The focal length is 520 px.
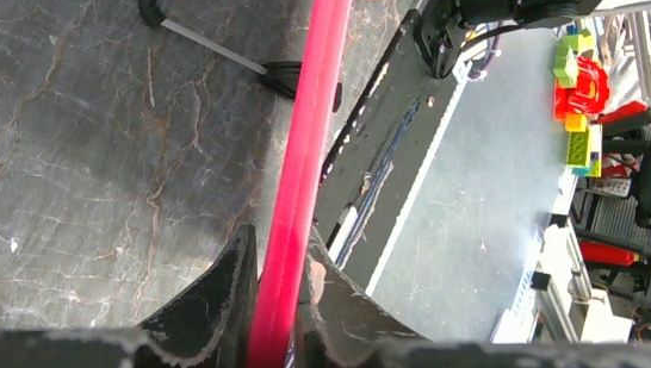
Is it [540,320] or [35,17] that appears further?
[540,320]

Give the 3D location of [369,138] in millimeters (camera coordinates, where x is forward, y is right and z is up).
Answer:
(472, 38, 41)

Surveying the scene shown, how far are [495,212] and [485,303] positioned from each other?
0.393 feet

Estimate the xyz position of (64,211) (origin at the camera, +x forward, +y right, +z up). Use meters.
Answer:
(0.262, -0.138, -0.015)

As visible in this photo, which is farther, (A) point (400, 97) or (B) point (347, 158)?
(A) point (400, 97)

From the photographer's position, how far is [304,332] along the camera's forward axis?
0.077m

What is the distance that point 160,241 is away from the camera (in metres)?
0.310

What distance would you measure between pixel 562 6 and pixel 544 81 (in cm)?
36.2

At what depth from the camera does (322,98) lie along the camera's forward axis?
0.081 meters

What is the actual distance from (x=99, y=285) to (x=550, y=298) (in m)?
0.765

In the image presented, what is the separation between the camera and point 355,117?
0.458 metres

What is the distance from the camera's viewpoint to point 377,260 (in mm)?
493

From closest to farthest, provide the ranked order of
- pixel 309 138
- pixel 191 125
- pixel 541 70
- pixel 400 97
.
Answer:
pixel 309 138 < pixel 191 125 < pixel 400 97 < pixel 541 70

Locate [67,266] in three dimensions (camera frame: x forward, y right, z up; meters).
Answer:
(0.265, -0.138, -0.044)

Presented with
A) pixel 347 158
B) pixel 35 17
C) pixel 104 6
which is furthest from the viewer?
pixel 347 158

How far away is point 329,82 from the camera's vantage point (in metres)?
0.081

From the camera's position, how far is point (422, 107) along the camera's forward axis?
53.9 cm

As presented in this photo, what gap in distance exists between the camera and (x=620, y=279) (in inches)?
166.12

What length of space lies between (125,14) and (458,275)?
488 millimetres

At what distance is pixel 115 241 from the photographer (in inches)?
11.27

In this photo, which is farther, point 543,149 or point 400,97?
point 543,149

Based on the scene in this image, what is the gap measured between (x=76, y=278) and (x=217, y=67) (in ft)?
0.515

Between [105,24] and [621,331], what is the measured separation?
1122 millimetres
